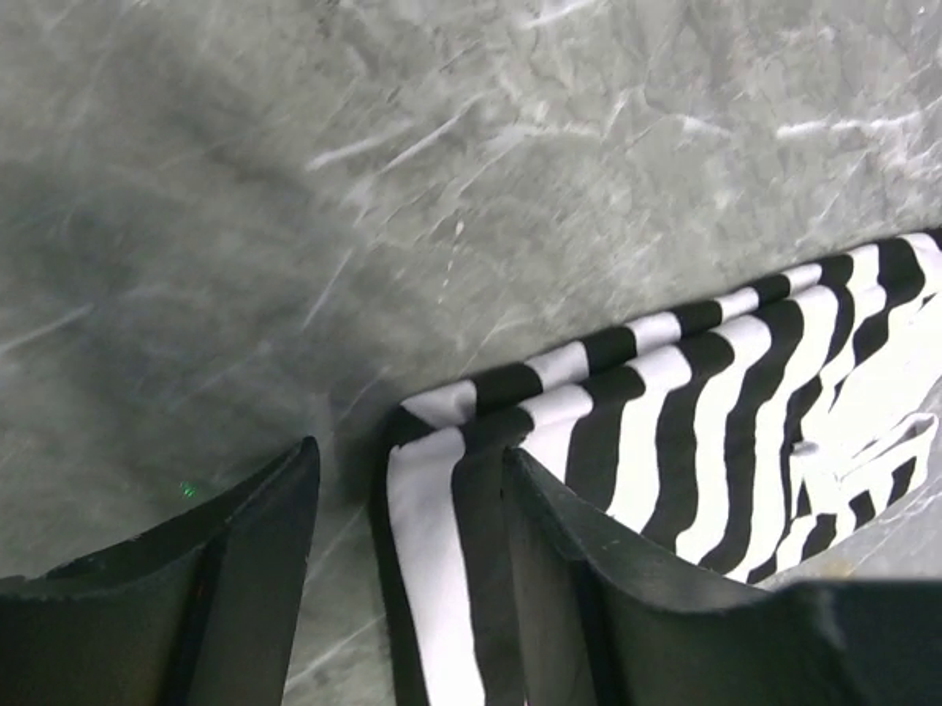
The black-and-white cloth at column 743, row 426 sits 14.9cm from the gripper's fingertips.
